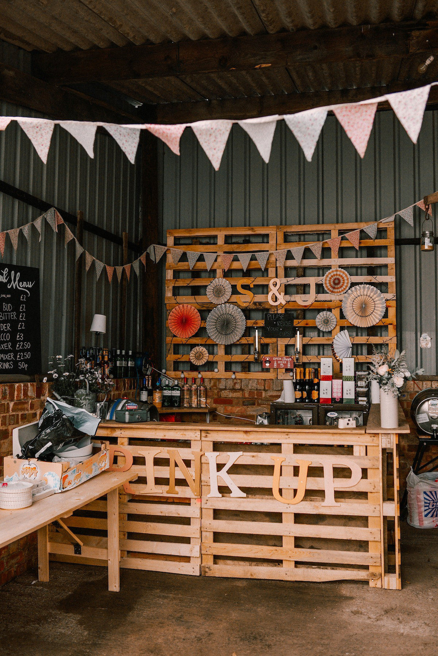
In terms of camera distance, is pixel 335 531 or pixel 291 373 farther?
pixel 291 373

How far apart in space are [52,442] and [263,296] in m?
3.73

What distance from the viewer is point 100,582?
4070 millimetres

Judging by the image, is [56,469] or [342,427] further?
[342,427]

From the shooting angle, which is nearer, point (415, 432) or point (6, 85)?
point (6, 85)

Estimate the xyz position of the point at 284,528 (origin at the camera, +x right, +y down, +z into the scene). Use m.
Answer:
(0.47, 1.43, 4.04)

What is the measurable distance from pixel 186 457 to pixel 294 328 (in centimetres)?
292

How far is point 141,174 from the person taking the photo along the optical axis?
7.23 meters

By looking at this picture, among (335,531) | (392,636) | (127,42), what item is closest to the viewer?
(392,636)

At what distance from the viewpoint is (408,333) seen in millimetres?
6602

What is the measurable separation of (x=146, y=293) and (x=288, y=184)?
86.7 inches

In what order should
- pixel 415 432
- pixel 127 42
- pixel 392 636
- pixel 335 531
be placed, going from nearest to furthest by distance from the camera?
pixel 392 636 < pixel 335 531 < pixel 127 42 < pixel 415 432

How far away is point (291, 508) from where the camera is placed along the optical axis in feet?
13.3

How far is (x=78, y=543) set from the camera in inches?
171

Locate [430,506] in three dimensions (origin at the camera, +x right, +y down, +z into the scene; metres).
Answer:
(2.06, 1.73, 5.52)

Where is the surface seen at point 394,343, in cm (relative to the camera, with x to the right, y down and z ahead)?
(199, 18, 646)

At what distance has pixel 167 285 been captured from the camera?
7105 mm

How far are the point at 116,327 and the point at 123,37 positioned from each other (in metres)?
2.90

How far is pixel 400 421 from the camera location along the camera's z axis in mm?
4418

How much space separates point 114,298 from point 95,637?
147 inches

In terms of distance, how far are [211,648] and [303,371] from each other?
12.1 feet

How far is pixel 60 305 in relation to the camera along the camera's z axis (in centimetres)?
515

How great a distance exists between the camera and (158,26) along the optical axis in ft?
15.6
